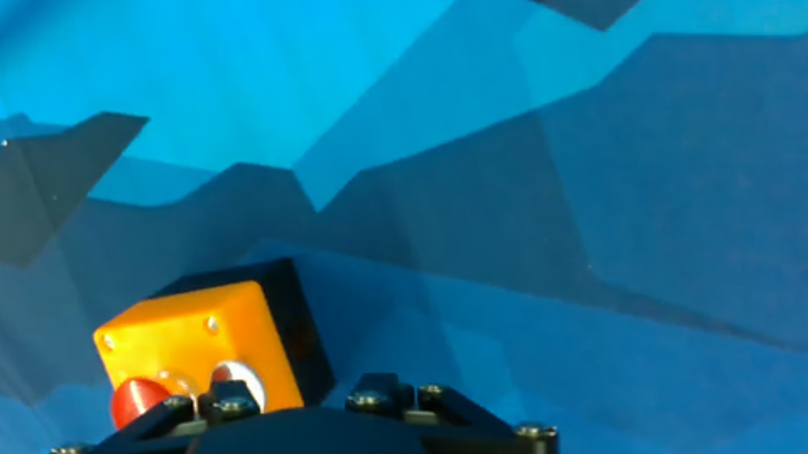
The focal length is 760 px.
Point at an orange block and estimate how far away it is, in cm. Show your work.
Location: (207, 350)
Edges: (105, 368), (314, 328)
Size in the image = √((314 - 105)² + (368 - 328)²) = 213 px
Actual size ≈ 10.1 cm
Depth = focal length · actual size / size in the image = 760 · 10.1 / 213 = 36.0 cm
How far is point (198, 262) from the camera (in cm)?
40.5
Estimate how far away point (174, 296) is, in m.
0.377
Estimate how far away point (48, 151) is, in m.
0.433
